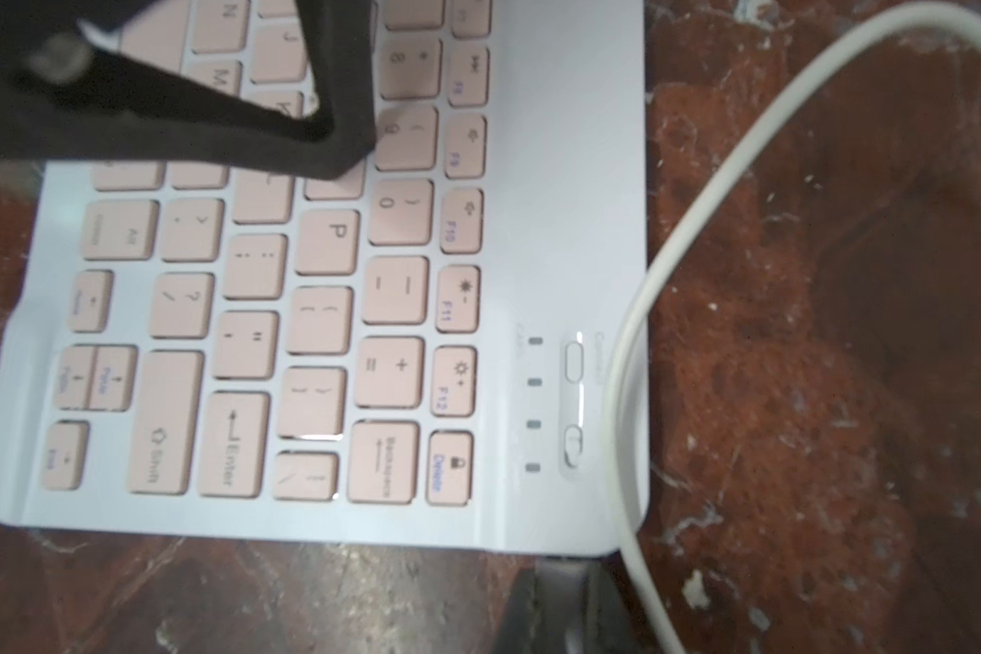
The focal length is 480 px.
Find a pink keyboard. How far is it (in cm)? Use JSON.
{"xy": [307, 377], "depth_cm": 10.5}
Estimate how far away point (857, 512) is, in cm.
9.5
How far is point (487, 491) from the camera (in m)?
0.10
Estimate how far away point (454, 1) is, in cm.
11.6
